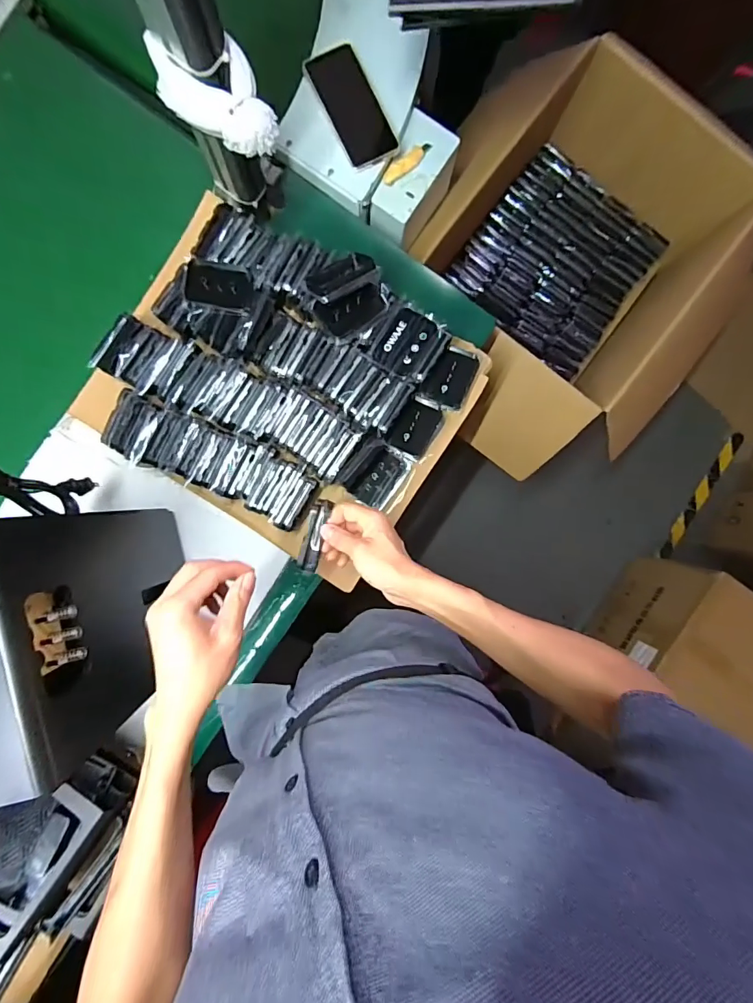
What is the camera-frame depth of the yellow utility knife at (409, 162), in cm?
66.7
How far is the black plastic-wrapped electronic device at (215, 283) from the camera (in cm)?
59.7
